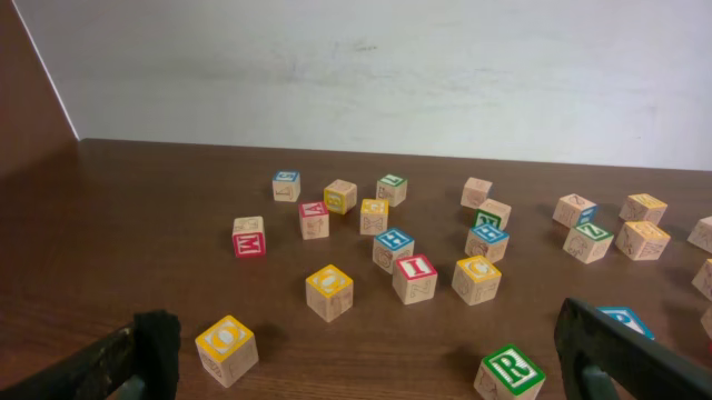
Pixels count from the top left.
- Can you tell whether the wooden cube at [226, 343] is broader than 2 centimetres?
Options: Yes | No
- Yes
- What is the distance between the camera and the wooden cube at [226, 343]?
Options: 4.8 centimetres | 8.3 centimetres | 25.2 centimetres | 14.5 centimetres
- 25.2 centimetres
